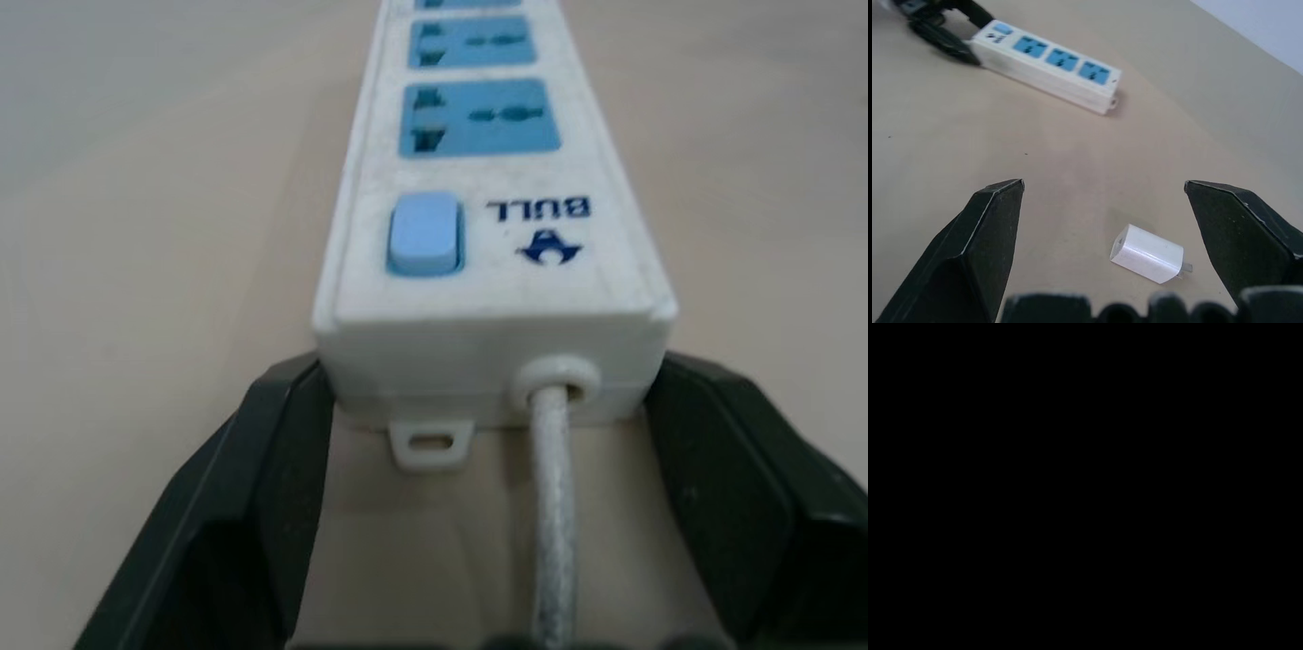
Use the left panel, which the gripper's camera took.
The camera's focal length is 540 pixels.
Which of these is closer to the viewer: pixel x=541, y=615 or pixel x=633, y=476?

Pixel x=541, y=615.

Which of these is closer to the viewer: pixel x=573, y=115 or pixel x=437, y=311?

Pixel x=437, y=311.

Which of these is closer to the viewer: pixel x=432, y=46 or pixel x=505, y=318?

Pixel x=505, y=318.

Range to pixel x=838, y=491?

6 centimeters.

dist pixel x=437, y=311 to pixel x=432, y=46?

9 centimeters.

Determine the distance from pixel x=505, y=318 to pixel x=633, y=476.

4 centimeters.

